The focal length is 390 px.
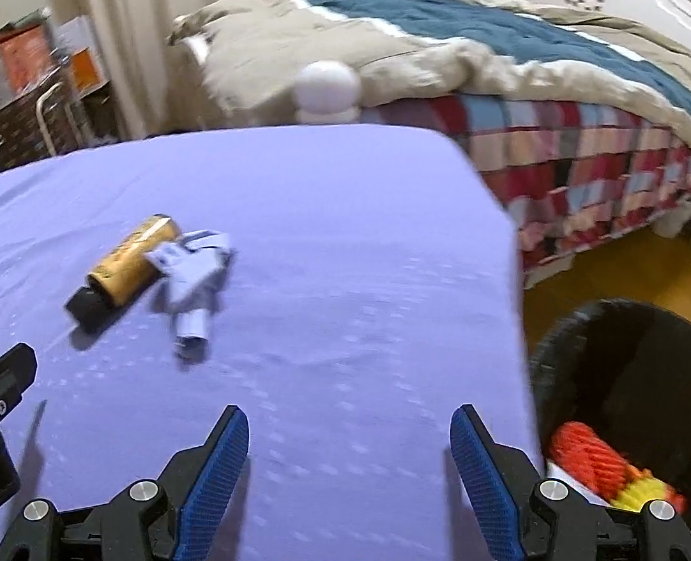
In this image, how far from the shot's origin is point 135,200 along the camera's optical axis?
0.246 m

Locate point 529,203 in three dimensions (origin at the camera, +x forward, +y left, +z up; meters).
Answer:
(0.591, -0.300, 0.131)

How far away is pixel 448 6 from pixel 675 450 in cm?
140.3

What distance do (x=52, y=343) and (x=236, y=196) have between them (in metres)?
0.141

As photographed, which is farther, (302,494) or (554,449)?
(554,449)

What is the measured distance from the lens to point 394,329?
6.23 inches

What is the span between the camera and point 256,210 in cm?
22.4

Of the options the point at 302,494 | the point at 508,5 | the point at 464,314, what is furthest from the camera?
the point at 508,5

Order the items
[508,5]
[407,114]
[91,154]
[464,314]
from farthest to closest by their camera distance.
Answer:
[508,5] > [407,114] > [91,154] > [464,314]

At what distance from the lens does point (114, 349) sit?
0.508 feet

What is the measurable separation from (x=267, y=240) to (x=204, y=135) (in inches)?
7.02

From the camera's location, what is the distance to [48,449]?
11.7 centimetres

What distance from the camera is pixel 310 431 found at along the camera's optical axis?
0.127 metres

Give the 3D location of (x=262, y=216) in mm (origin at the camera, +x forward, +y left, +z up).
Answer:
(220, 47, 37)

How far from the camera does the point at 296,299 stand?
0.172 metres

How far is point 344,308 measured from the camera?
167mm

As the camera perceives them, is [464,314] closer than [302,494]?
No

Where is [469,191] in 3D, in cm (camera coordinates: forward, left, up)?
(24.0, -7.9, 5.8)

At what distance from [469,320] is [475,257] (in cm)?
4.2

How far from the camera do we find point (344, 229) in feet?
0.680

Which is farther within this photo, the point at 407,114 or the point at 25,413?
the point at 407,114

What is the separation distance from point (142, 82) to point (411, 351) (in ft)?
6.420

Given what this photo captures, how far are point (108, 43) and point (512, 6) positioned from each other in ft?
6.102
